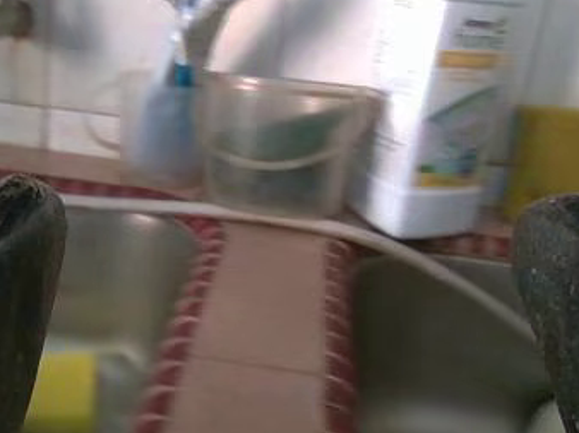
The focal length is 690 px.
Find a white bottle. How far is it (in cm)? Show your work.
Pixel: (447, 19)
Edge pixels: (374, 49), (500, 77)
Apparent size = √((500 - 374)² + (77 - 49)²) = 129 px
True size ≈ 8.4 cm
Distance from the camera = focal length · true size / apparent size = 690 · 8.4 / 129 = 44.9 cm
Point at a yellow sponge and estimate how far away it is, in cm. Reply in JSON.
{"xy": [64, 396], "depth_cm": 48.9}
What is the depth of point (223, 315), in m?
0.361
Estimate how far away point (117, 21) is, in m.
0.557
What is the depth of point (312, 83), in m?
0.526
